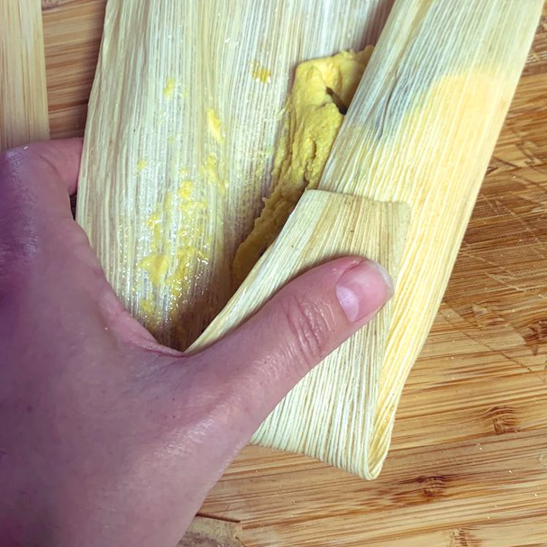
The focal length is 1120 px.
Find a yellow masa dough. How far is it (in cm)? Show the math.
Location: (303, 144)
Opposite edges: (238, 282), (346, 50)
Apparent size = √((346 - 238)² + (282 - 50)²) = 256 px
Physical size ≈ 8.1 cm
Distance from the camera = focal length · physical size / apparent size = 1120 · 8.1 / 256 = 35.4 cm
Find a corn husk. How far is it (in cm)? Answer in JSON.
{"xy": [229, 135], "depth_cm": 36.3}
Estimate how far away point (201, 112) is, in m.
0.362
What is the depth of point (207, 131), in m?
0.361
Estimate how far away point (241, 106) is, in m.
0.365
